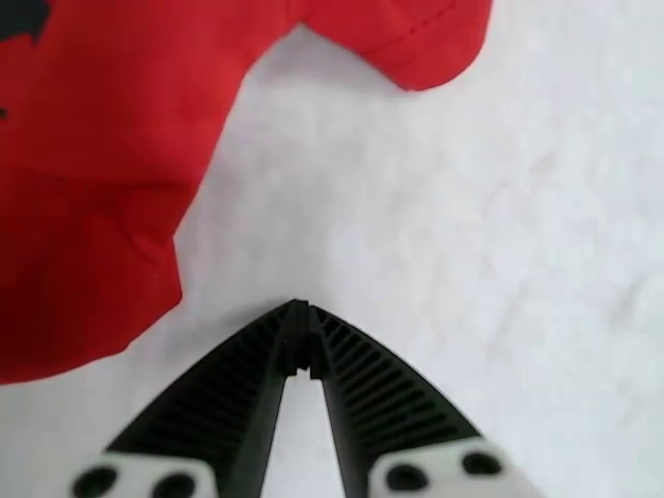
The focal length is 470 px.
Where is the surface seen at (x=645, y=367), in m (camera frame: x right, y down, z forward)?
(0.085, 0.032, 0.128)

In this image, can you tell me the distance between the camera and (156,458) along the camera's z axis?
0.254 feet

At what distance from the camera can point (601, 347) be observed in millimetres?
125

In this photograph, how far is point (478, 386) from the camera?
4.96 inches

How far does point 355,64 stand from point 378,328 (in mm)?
67

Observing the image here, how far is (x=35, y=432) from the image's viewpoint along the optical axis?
0.13m

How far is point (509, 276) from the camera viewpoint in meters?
0.12

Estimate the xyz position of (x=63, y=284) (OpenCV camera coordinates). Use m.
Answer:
(-0.055, 0.007, 0.096)

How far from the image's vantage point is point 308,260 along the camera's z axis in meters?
0.12

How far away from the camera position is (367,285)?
0.404 ft

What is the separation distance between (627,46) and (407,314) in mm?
84

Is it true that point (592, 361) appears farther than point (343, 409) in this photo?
Yes

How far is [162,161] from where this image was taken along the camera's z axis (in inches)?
3.38

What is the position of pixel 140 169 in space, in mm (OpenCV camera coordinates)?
(-35, -14, 85)

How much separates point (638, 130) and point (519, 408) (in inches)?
3.05

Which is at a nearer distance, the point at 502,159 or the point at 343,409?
the point at 343,409

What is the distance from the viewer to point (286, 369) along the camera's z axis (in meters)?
0.11

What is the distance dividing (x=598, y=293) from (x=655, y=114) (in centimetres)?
4.6

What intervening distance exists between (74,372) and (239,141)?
0.246ft

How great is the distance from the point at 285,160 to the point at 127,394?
0.245 feet

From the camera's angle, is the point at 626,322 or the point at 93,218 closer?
the point at 93,218
